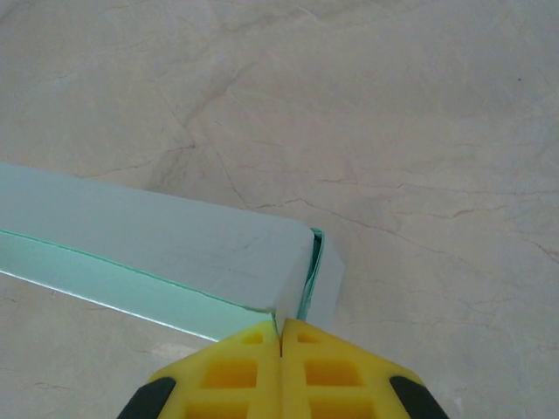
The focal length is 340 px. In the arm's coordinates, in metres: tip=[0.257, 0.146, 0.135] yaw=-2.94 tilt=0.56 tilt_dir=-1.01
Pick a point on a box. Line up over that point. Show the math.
Box: at (204, 270)
Going straight down, the gripper lands at: (322, 278)
Gap right in the image ~ -0.027 m
Gap up in the image ~ 0.018 m
Image right, in the arm's axes = (cos(yaw), sin(yaw)) = (cos(-2.94), sin(-2.94)) = (-0.980, -0.200)
Image up, in the arm's axes = (-sin(yaw), cos(yaw)) = (0.200, -0.980)
Move = gap right * image right + gap up * image up = -0.027 * (-0.980, -0.200) + 0.018 * (0.200, -0.980) = (0.030, -0.012) m
Goal = tip + move = (0.257, 0.146) + (0.030, -0.012) = (0.287, 0.134) m
Distance to move = sqrt(0.030**2 + (-0.012)**2) = 0.032 m
Lined up before moving (within 0.02 m)? 0.032 >= 0.02, so no
